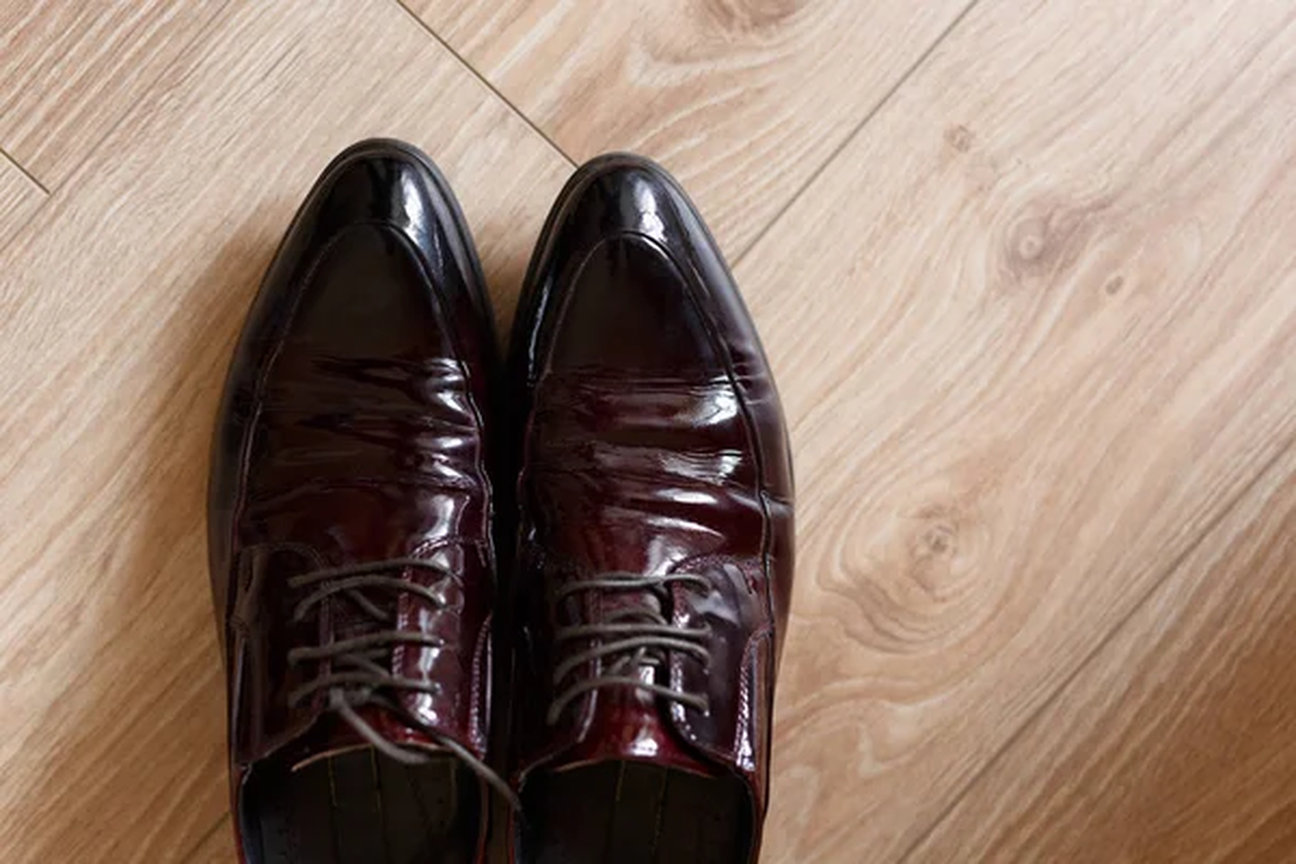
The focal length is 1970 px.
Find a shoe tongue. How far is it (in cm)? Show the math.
Pixel: (353, 739)
Edge pixels: (284, 748), (443, 748)
Apparent size = 443 - 284 = 159 px
Actual size ~ 5.5 cm
Depth = focal length * actual size / apparent size = 1970 * 5.5 / 159 = 68.1 cm
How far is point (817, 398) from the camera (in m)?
0.75
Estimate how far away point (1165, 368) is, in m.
0.76
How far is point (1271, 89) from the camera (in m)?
0.76
